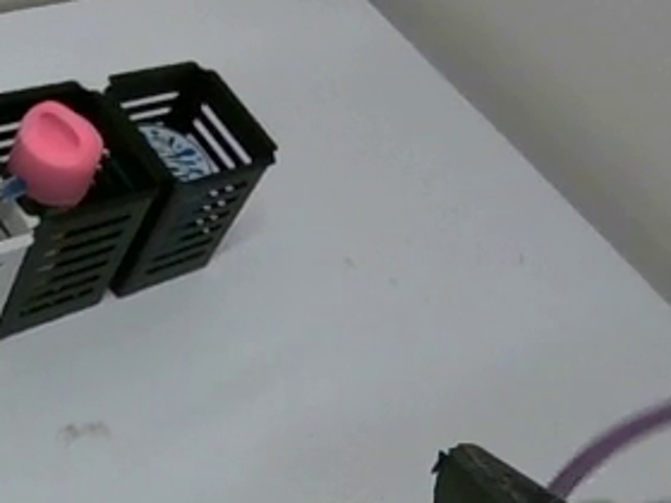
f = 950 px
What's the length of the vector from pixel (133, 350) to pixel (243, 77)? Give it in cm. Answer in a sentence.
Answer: Between pixel (133, 350) and pixel (243, 77), the distance is 30.9 cm.
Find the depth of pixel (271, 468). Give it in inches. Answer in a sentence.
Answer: Along the camera's viewing axis, pixel (271, 468) is 21.3 in out.
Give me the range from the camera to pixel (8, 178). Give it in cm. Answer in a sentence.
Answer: The distance from the camera to pixel (8, 178) is 44.7 cm.
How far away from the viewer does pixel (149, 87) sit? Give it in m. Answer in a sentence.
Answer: Pixel (149, 87) appears at a camera distance of 0.556 m.
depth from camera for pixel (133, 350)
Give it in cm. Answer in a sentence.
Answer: Seen from the camera, pixel (133, 350) lies at a depth of 54.9 cm.
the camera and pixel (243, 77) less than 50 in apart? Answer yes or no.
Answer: yes
